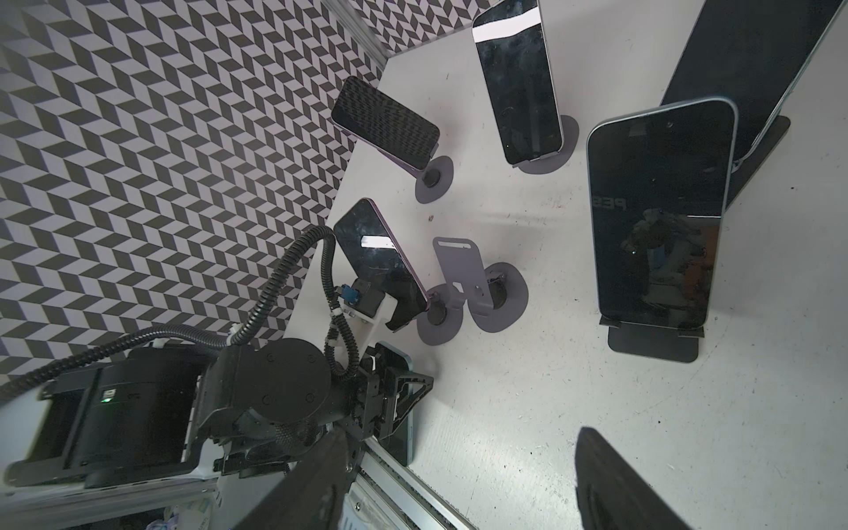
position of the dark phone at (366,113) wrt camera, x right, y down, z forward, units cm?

[-11.1, -22.1, 43.2]

